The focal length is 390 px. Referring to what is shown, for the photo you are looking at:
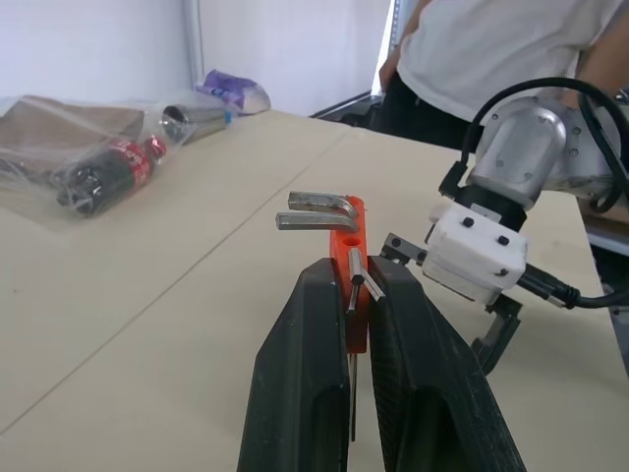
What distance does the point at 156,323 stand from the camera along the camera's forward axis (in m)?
0.31

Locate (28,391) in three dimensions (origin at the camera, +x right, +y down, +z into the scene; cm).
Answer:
(-18.9, 10.0, 25.5)

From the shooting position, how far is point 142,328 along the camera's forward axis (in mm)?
307

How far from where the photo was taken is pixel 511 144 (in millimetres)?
242

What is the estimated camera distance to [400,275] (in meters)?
0.08

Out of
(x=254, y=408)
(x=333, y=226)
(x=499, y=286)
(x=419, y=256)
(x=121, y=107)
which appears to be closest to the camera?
(x=254, y=408)

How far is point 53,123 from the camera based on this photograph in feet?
1.65

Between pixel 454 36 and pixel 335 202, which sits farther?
pixel 454 36

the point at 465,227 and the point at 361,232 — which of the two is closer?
the point at 361,232

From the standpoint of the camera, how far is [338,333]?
66mm

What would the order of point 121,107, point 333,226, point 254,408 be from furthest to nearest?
point 121,107, point 333,226, point 254,408

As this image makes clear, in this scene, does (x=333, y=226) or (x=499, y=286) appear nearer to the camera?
(x=333, y=226)

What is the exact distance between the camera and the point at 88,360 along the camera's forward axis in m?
0.28

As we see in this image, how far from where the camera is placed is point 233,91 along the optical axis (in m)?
0.74

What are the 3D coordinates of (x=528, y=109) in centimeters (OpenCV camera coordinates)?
(13.3, -8.2, 24.1)

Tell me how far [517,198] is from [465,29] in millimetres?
754

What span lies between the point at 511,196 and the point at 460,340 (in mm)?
203

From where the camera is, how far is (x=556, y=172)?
245 millimetres

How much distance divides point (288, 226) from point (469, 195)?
7.74 inches

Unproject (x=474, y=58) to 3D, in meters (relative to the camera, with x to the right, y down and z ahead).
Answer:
(0.344, -0.394, 0.839)

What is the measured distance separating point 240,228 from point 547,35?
2.580 feet

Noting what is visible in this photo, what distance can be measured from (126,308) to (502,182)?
30.0 cm

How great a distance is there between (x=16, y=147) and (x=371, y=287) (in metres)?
0.55
